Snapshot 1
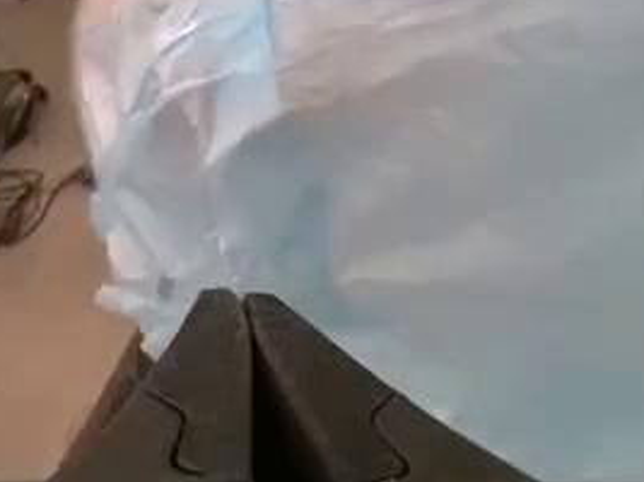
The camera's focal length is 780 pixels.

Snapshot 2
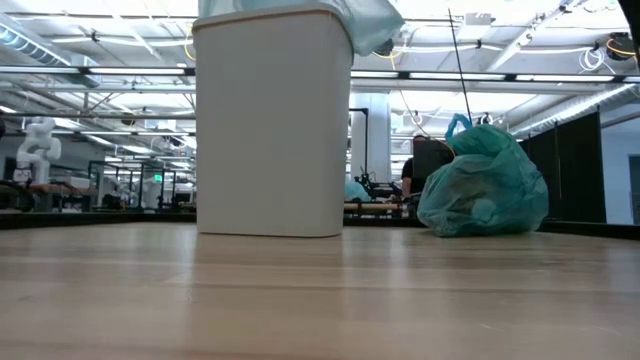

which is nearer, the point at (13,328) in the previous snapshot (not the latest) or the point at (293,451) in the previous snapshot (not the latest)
point at (293,451) in the previous snapshot (not the latest)
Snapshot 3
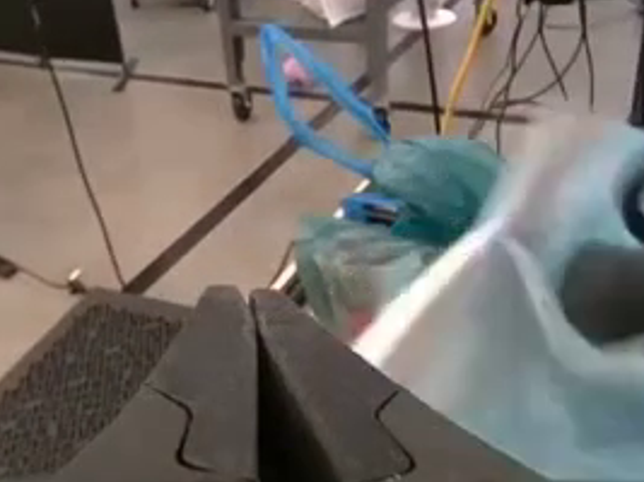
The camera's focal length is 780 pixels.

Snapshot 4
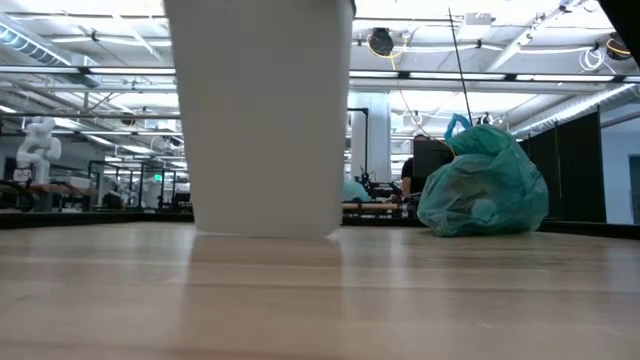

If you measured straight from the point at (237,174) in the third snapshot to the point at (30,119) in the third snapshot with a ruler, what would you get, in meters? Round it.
1.15
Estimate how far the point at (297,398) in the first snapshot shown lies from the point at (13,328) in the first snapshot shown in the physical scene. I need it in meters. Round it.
2.20
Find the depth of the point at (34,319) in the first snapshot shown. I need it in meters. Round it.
2.08
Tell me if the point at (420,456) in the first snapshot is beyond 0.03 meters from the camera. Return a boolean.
True
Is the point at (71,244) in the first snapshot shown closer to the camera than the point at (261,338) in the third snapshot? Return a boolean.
False
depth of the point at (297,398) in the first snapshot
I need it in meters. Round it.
0.08
